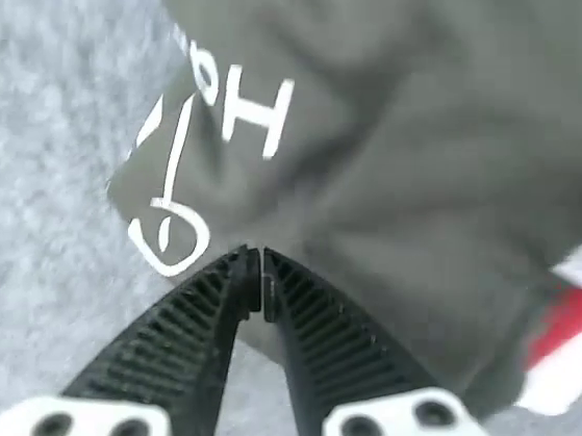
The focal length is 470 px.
Question: Estimate the camera's range to the point at <295, 343>.
a) 52 millimetres
b) 100 millimetres
Answer: b)

Question: Let me know the depth of the point at <5, 316>.
a) 771 millimetres
b) 517 millimetres
c) 233 millimetres
d) 347 millimetres
Answer: c)

Question: Distance of the point at <22, 329> from the lens?
a) 423 millimetres
b) 236 millimetres
c) 132 millimetres
Answer: b)

Question: What's the spatial distance between the point at <97, 59> and the point at <14, 350>?
a) 236 millimetres
b) 155 millimetres
Answer: b)

Question: depth from camera for the point at <418, 426>
a) 76 millimetres
b) 47 millimetres
Answer: a)

Question: I'm trying to tell which is farther from the camera, the point at <183, 48> or the point at <14, 350>.
a) the point at <183, 48>
b) the point at <14, 350>
Answer: b)

Question: How far is the point at <97, 59> from me, looking through this camera?
a) 183 millimetres
b) 54 millimetres
c) 122 millimetres
d) 82 millimetres
Answer: a)

Question: Tell me the distance between the point at <22, 329> and the point at <295, 343>.
a) 709 millimetres
b) 193 millimetres
c) 370 millimetres
d) 101 millimetres
Answer: b)

